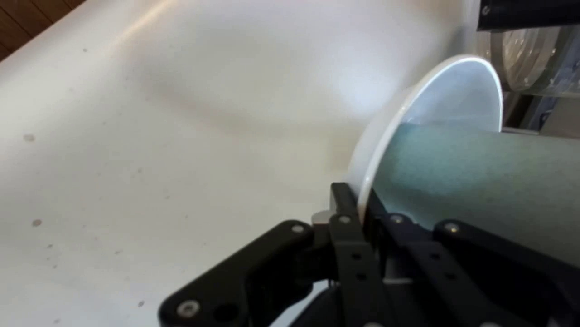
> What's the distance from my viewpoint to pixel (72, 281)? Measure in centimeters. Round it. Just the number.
13
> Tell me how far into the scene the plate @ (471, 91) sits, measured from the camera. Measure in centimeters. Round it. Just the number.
18
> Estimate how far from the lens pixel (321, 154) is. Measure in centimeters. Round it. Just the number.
21
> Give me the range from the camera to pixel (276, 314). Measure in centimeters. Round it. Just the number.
11
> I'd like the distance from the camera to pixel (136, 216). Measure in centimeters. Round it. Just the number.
14
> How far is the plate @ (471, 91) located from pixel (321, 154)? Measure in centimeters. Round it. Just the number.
9
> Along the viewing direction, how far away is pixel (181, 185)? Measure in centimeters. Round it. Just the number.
15
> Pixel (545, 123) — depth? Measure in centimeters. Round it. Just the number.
32
